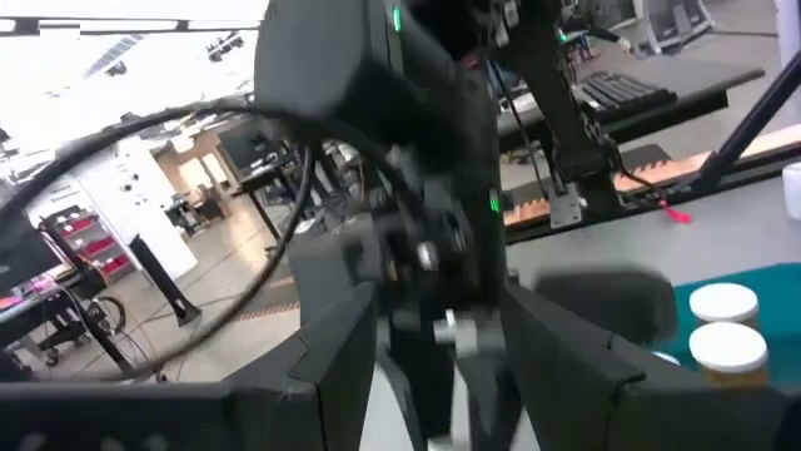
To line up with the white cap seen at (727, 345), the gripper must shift right.
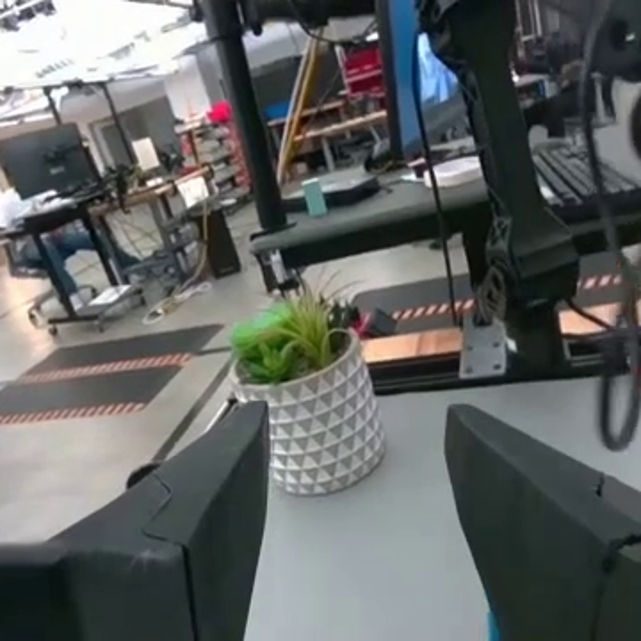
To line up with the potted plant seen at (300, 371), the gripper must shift left.
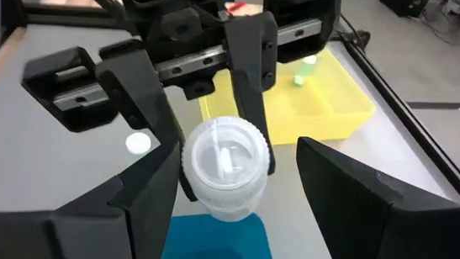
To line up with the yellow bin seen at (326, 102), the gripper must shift right.
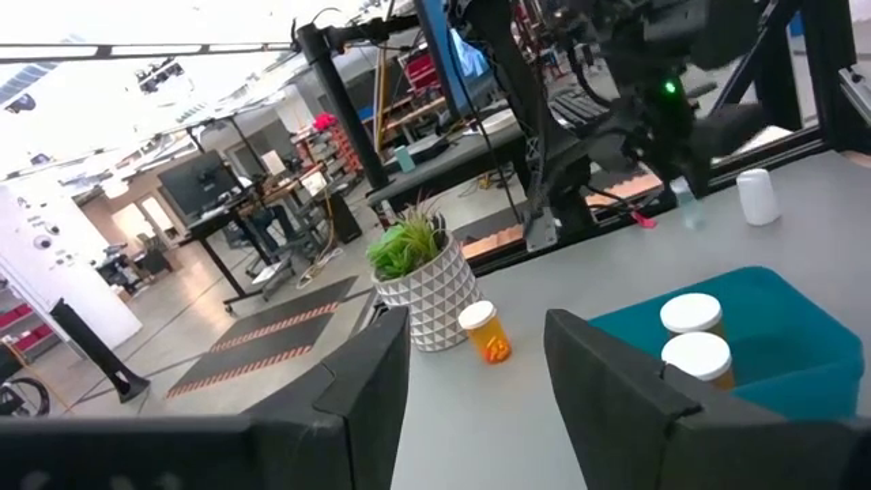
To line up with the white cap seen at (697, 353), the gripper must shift right.
